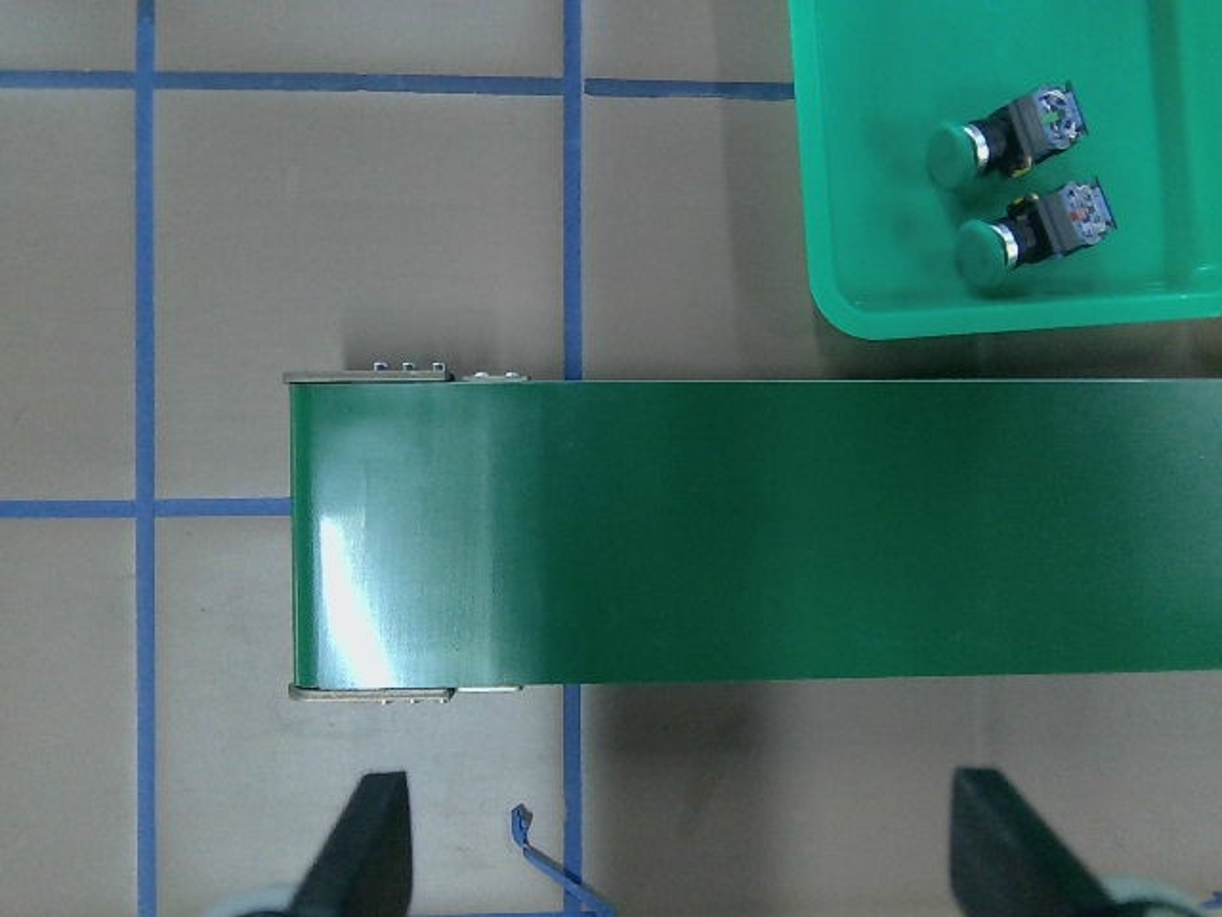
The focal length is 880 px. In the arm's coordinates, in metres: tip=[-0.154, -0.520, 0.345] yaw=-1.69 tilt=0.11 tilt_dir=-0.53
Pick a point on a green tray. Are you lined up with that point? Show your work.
Green tray: pixel (879, 232)
Where the gripper would land: (617, 577)
Gap right in the image ~ 0.157 m
Gap up in the image ~ 0.189 m
Image right, in the arm's axes = (cos(yaw), sin(yaw)) = (cos(-1.69), sin(-1.69)) = (-0.119, -0.993)
Image up, in the arm's axes = (-sin(yaw), cos(yaw)) = (0.993, -0.119)
Move = gap right * image right + gap up * image up = 0.157 * (-0.119, -0.993) + 0.189 * (0.993, -0.119) = (0.169, -0.178) m
Goal = tip + move = (-0.154, -0.520) + (0.169, -0.178) = (0.015, -0.698) m
Length of the move = sqrt(0.169**2 + (-0.178)**2) = 0.245 m
Lined up (within 0.02 m)? 0.245 >= 0.02, so no
